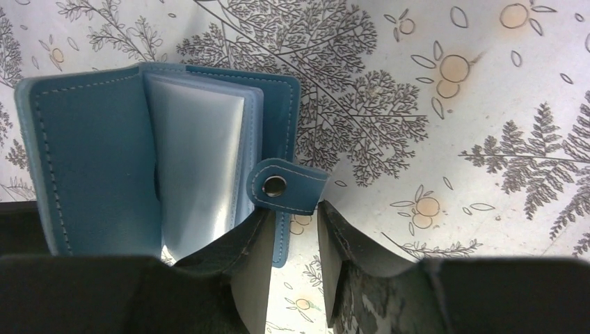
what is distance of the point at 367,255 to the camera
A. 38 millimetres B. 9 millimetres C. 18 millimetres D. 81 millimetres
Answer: D. 81 millimetres
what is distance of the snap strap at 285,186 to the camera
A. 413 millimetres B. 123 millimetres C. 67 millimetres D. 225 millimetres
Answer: B. 123 millimetres
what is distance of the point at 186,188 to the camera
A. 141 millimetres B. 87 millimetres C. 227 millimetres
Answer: A. 141 millimetres
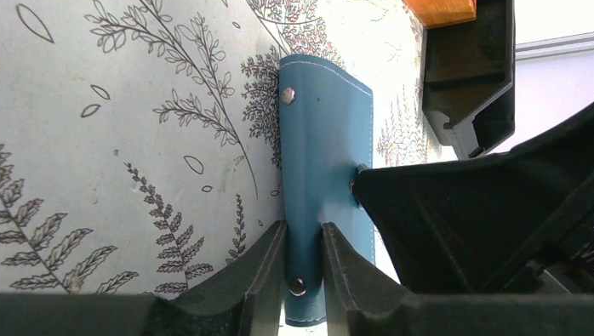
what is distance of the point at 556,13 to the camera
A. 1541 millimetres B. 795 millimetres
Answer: B. 795 millimetres
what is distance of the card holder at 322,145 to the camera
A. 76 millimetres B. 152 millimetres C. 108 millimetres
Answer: B. 152 millimetres
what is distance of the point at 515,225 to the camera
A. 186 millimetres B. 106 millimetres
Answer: B. 106 millimetres
